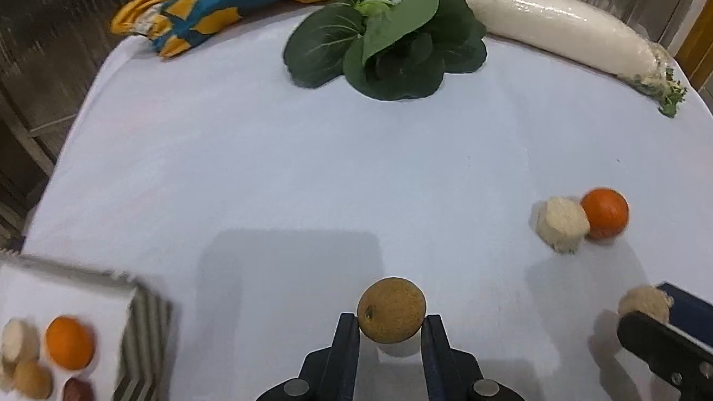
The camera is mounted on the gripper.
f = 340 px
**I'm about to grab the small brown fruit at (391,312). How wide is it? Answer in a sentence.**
The estimated width of the small brown fruit at (391,312) is 2.4 cm.

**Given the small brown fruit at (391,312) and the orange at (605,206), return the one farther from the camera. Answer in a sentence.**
Checking the small brown fruit at (391,312) against the orange at (605,206), the farther from the camera turns out to be the orange.

